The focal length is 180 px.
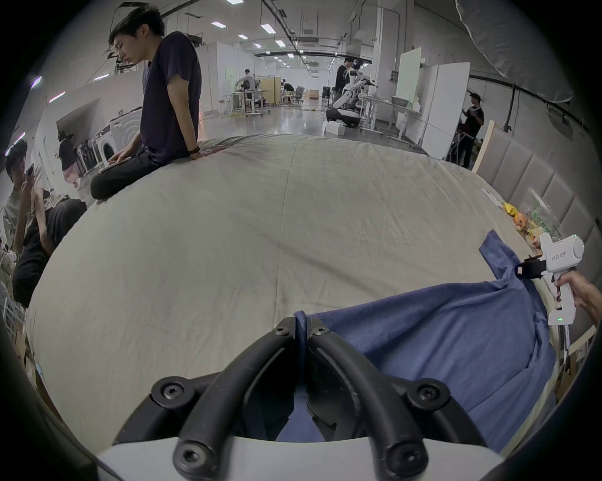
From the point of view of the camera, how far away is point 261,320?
0.184 m

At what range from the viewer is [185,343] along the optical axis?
0.153 metres

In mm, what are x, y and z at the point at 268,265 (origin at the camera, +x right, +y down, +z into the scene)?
(-44, 32, 235)

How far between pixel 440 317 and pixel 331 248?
17.7cm

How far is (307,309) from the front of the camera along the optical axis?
196 mm

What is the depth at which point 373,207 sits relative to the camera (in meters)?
0.340

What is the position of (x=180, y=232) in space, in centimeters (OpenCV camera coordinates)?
(-21.5, -1.6, 27.2)

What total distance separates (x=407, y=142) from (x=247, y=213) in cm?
378.4

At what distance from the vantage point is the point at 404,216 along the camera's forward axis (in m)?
0.328

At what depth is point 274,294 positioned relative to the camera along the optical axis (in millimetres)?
207

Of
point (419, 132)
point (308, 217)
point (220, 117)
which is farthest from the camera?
point (220, 117)

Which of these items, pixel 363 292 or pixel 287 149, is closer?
pixel 363 292

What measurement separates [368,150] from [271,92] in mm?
6222

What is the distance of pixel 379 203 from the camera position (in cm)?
35.3

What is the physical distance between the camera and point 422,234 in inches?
11.58

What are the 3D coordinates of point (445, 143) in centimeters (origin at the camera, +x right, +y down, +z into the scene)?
(209.2, -141.5, 177.4)

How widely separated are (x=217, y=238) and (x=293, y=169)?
280 millimetres

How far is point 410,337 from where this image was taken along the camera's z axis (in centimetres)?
15.0

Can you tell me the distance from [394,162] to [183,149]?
818mm

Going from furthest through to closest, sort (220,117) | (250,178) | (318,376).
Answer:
(220,117)
(250,178)
(318,376)

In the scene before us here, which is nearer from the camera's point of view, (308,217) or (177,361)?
(177,361)

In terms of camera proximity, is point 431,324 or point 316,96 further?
point 316,96

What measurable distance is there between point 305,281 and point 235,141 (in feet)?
2.369
